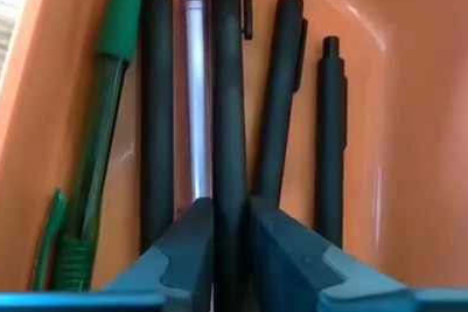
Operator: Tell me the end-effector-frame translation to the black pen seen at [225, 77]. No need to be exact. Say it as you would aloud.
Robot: zero centimetres left, then four centimetres up, then two centimetres forward
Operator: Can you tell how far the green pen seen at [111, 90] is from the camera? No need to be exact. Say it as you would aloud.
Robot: eleven centimetres
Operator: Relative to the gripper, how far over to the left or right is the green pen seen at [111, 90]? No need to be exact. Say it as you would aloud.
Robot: four centimetres left
